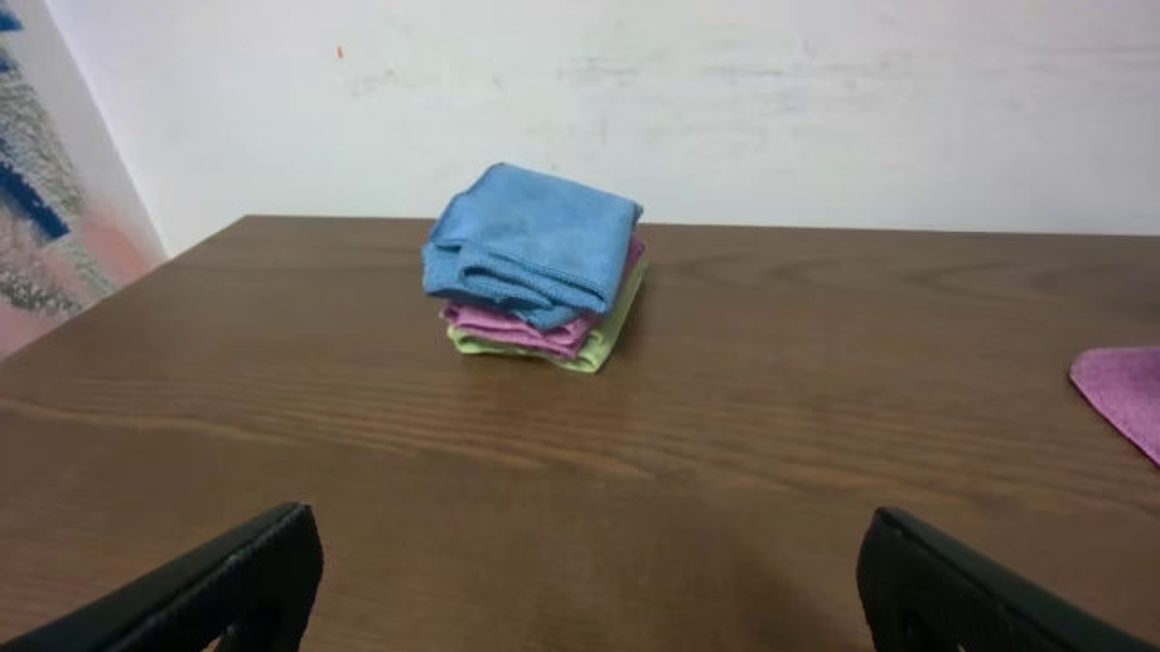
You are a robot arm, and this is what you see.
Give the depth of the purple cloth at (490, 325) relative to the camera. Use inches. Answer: Its depth is about 15.3 in.
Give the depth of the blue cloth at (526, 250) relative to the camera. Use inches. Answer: Its depth is about 14.8 in.
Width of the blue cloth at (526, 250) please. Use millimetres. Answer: About 126 mm, judging by the image.
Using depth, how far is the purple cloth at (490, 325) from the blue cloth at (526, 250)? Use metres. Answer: About 0.055 m apart.
